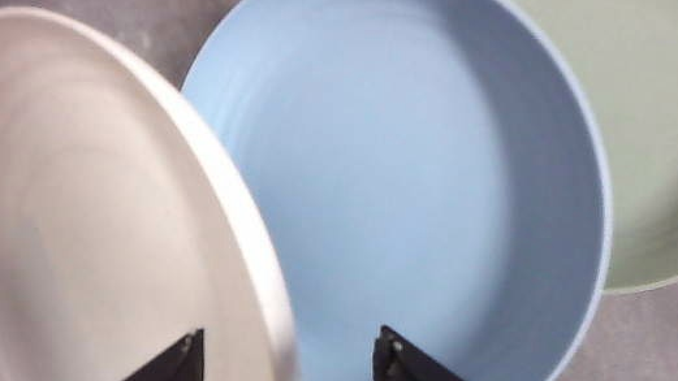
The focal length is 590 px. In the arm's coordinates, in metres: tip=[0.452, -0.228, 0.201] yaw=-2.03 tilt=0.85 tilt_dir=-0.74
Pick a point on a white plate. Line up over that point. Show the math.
White plate: at (80, 221)
Spot straight below the gripper: (290, 347)
Gap right in the picture ≈ -0.054 m
Gap up in the picture ≈ 0.059 m
Picture right, in the arm's axes = (cos(yaw), sin(yaw)) = (cos(-2.03), sin(-2.03)) = (-0.443, -0.896)
Picture up, in the arm's axes = (-sin(yaw), cos(yaw)) = (0.896, -0.443)
Move = gap right * picture right + gap up * picture up = -0.054 * (-0.443, -0.896) + 0.059 * (0.896, -0.443) = (0.077, 0.022) m
Goal = tip + move = (0.452, -0.228) + (0.077, 0.022) = (0.529, -0.206) m
Length of the move = sqrt(0.077^2 + 0.022^2) = 0.080 m
Already lined up (within 0.02 m)? 0.080 >= 0.02, so no
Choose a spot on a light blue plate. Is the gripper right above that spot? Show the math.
Light blue plate: at (406, 129)
Spot straight below the gripper: (290, 347)
Gap right in the picture ≈ 0.069 m
Gap up in the picture ≈ 0.112 m
Picture right, in the arm's axes = (cos(yaw), sin(yaw)) = (cos(-2.03), sin(-2.03)) = (-0.443, -0.896)
Picture up, in the arm's axes = (-sin(yaw), cos(yaw)) = (0.896, -0.443)
Move = gap right * picture right + gap up * picture up = 0.069 * (-0.443, -0.896) + 0.112 * (0.896, -0.443) = (0.070, -0.111) m
Goal = tip + move = (0.452, -0.228) + (0.070, -0.111) = (0.522, -0.339) m
Length of the move = sqrt(0.070^2 + (-0.111)^2) = 0.131 m
Lined up (within 0.02 m)? 0.131 >= 0.02, so no
